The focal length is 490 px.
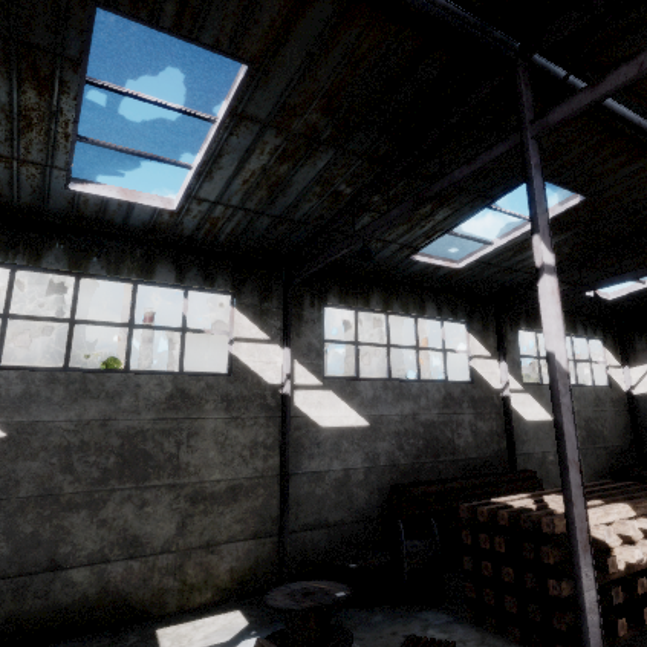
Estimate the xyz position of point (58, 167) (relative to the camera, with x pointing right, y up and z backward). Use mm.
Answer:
(-4577, 2771, -9068)

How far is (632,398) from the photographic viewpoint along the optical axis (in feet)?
64.1

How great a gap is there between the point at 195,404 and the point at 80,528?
3034 millimetres

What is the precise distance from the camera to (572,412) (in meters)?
5.50

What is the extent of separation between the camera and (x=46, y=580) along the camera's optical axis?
32.2 ft

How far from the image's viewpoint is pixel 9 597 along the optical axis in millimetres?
9543

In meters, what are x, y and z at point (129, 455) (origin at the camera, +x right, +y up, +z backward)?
(-3.90, -2.67, -10.77)

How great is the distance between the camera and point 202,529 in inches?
439

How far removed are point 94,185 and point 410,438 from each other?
10078 millimetres

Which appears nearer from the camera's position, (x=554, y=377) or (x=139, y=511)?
(x=554, y=377)

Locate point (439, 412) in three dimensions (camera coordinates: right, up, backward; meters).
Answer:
(3.62, -2.69, -14.79)

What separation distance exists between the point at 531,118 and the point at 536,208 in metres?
1.40

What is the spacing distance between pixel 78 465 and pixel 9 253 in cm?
441

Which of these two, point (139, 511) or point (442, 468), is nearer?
point (139, 511)

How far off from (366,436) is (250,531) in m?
3.73

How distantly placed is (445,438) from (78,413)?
31.8 ft

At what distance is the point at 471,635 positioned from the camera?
28.1 ft

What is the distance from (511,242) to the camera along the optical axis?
12.7m

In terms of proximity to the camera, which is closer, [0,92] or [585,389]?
[0,92]

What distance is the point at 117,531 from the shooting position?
1044cm

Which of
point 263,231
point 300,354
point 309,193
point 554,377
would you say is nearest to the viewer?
point 554,377

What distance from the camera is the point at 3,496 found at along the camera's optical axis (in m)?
9.74

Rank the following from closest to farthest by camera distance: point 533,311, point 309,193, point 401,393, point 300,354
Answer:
point 309,193, point 300,354, point 401,393, point 533,311
